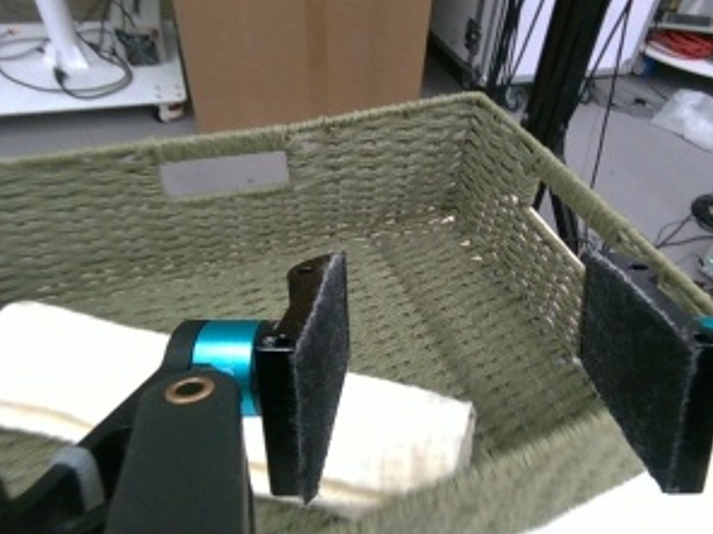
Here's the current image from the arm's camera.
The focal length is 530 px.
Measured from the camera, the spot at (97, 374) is 12.1 inches away.
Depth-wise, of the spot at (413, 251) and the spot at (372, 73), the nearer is the spot at (413, 251).
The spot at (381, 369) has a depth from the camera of 13.3 inches.
